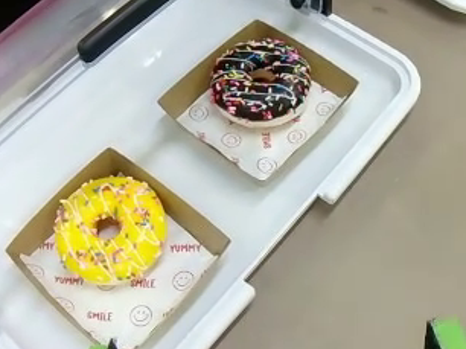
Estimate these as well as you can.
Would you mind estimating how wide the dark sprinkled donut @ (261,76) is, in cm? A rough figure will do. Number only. 9
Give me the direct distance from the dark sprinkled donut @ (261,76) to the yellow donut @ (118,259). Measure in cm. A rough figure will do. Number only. 21
